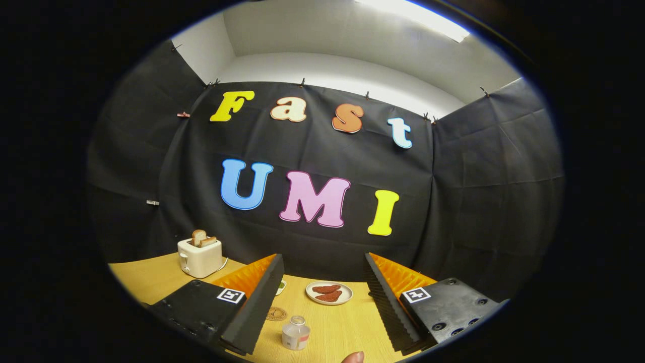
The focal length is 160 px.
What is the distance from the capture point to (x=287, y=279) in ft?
2.121

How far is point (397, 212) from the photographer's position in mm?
876

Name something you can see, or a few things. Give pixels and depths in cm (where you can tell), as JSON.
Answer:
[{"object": "light wooden counter", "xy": [347, 328]}, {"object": "cream-white toaster", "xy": [200, 257], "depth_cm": 45.2}, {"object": "round white plate", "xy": [329, 293], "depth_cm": 56.0}, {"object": "round thin wooden coaster", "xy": [275, 314]}, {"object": "small clear plastic bottle", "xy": [296, 334]}, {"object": "person", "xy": [353, 357]}]

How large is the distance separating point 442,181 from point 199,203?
1.525 metres

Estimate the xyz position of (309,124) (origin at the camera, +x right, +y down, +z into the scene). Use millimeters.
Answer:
(-106, -446, 934)

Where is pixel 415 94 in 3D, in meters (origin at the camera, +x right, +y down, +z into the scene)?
(0.977, -1.187, 1.347)

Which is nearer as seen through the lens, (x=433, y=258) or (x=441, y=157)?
(x=433, y=258)

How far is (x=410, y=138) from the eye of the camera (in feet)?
3.238

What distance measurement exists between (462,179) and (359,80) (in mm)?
1368

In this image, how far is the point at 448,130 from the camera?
875 millimetres

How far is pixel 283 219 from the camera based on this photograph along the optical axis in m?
0.823

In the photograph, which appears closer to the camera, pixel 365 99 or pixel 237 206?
pixel 237 206

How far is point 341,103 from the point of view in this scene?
99.2 cm

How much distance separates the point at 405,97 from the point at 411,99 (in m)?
0.078

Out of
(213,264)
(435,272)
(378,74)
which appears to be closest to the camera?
(213,264)

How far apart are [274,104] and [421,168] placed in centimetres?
109.4

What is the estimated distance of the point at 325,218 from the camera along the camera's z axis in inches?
33.06

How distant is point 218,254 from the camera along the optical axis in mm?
578
